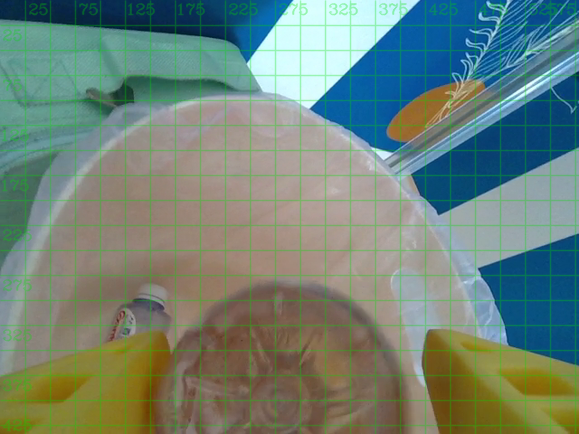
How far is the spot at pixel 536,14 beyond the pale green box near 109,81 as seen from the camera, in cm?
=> 21.1 cm behind.
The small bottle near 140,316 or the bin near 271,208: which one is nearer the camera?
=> The bin is nearer the lens.
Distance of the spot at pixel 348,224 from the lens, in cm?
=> That's 29.5 cm.
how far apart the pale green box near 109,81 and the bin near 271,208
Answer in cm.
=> roughly 15.0 cm
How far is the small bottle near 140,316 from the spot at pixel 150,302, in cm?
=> They're about 1.8 cm apart.
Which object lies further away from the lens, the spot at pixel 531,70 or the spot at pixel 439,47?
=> The spot at pixel 531,70 is further.
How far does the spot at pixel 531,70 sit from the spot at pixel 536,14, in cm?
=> About 10.0 cm apart.
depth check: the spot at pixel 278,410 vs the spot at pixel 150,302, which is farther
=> It's the spot at pixel 150,302.
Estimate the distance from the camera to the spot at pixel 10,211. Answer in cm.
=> Around 22.8 cm.
